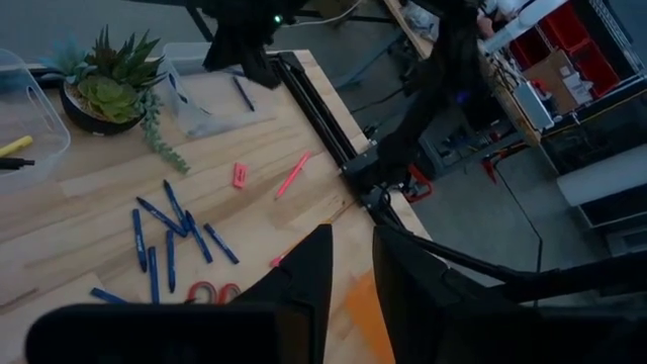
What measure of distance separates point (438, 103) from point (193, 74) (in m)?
0.456

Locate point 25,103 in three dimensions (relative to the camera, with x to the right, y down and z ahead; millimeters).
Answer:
(-376, -102, 406)

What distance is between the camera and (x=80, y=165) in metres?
0.427

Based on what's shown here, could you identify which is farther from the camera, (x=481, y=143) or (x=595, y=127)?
(x=595, y=127)

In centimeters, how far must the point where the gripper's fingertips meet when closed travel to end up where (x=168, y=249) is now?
42.3

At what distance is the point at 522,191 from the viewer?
495.2 cm

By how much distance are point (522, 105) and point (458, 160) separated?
2.464 feet

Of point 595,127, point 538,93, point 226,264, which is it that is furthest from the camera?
point 595,127

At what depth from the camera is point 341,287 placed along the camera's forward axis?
2.118 ft

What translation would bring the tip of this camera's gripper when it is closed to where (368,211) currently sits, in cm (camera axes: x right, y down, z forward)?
(9.5, 4.7, 69.6)

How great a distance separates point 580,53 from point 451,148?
6.586ft

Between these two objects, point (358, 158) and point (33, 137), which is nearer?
point (33, 137)

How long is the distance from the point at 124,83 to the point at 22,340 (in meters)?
0.314

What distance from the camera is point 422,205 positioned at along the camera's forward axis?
112.87 inches

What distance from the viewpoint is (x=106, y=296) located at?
15.23 inches

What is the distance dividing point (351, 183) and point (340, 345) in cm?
36.4

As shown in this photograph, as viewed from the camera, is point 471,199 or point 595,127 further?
point 595,127

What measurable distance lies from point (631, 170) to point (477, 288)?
6811 millimetres

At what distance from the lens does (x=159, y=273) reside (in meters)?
0.439

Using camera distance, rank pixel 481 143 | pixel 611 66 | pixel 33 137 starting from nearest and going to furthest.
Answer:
pixel 33 137 → pixel 481 143 → pixel 611 66

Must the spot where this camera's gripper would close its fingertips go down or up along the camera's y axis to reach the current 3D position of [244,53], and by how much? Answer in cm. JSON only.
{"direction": "up", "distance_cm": 18.5}

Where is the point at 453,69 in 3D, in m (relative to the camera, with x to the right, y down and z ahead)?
(0.196, -0.178, 0.500)

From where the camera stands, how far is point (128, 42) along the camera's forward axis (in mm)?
440

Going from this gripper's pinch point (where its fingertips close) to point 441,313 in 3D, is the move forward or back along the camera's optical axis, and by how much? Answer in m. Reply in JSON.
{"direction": "back", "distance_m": 0.051}

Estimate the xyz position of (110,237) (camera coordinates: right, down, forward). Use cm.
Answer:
(-27.7, 6.7, 41.8)

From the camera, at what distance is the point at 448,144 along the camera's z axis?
2.956 m

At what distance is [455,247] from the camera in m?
2.928
